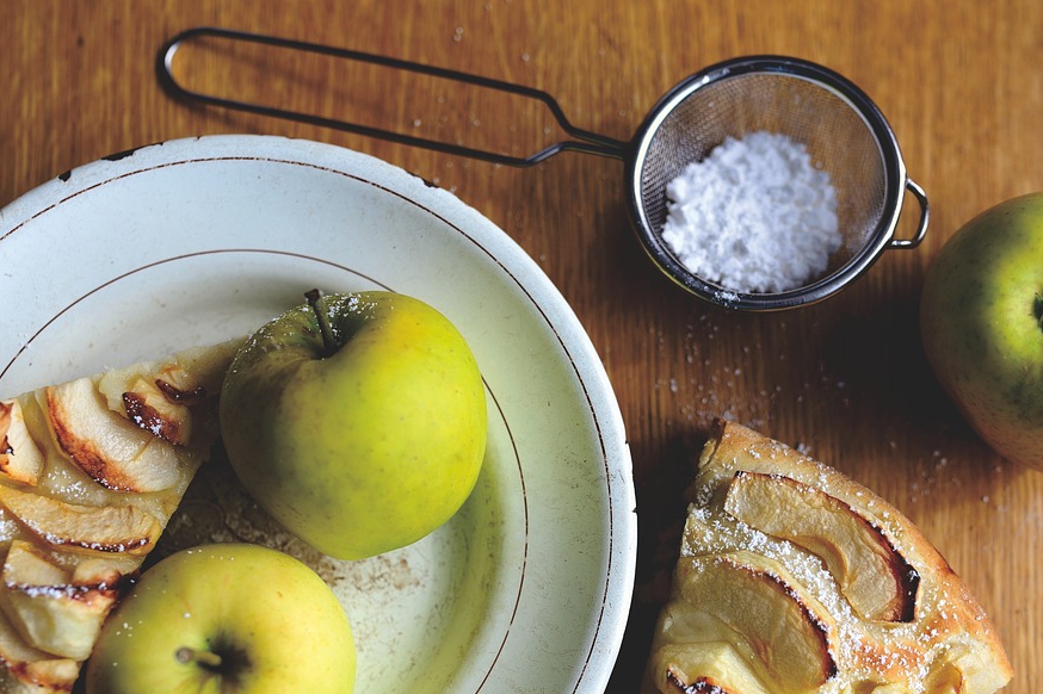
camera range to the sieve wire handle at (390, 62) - 38.9 centimetres
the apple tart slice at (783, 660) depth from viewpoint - 35.0 centimetres
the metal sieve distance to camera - 39.1 centimetres
